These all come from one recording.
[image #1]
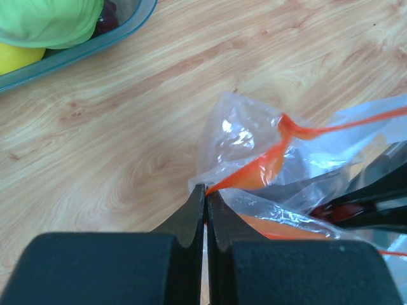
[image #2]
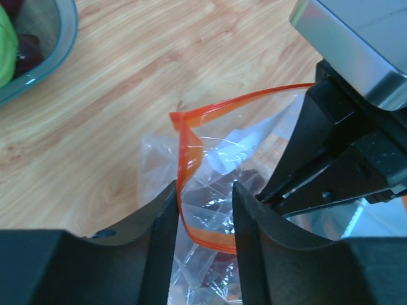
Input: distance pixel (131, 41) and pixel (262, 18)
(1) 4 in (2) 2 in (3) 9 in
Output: (3)
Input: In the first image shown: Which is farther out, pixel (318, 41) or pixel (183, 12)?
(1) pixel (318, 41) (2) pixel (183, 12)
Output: (1)
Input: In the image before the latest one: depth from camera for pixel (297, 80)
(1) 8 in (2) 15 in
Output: (2)
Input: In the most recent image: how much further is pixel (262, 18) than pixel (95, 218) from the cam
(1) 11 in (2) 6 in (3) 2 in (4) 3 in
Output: (2)
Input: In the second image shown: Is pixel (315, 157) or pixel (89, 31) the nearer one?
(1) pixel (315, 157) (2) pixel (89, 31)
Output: (1)
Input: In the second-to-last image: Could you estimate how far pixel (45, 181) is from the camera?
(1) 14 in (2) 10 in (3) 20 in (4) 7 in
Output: (2)
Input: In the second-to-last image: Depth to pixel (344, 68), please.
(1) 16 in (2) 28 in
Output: (1)
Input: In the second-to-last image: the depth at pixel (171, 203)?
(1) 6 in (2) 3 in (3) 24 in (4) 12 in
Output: (4)
